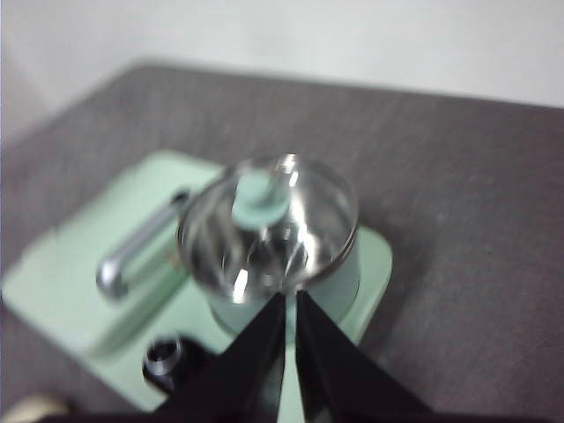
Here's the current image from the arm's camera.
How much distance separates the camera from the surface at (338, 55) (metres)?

0.733 m

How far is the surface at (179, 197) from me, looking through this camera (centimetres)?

40.5 cm

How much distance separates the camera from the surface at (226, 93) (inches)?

32.0 in

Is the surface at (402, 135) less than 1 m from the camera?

yes

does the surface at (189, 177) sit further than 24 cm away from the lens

yes

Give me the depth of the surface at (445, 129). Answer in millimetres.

613 mm

